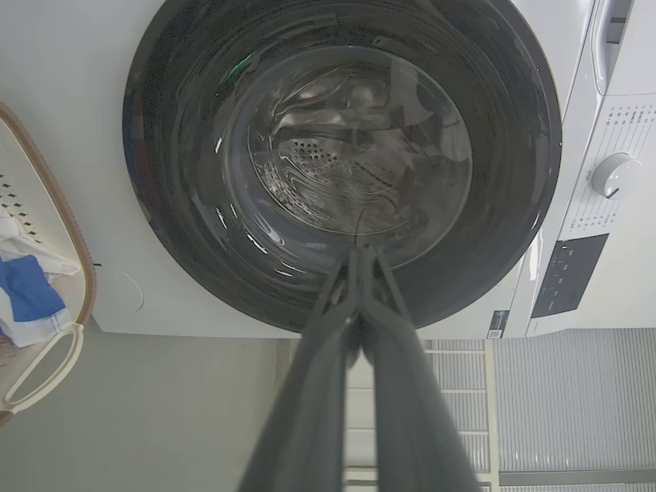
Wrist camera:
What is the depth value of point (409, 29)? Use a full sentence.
The depth of point (409, 29) is 32.9 cm.

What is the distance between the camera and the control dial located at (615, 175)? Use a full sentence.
Measured from the camera, the control dial located at (615, 175) is 39.6 cm away.

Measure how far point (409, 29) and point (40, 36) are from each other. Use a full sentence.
Between point (409, 29) and point (40, 36), the distance is 39.7 cm.

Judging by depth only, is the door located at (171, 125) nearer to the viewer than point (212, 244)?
yes

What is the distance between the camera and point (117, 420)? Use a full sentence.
Point (117, 420) has a depth from the camera of 77.5 cm.

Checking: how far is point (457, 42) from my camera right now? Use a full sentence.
The camera sees point (457, 42) at a depth of 32.0 cm.

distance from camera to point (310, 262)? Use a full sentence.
In camera coordinates, point (310, 262) has a depth of 55.1 cm.

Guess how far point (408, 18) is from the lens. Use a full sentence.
Measured from the camera, point (408, 18) is 31.9 cm away.

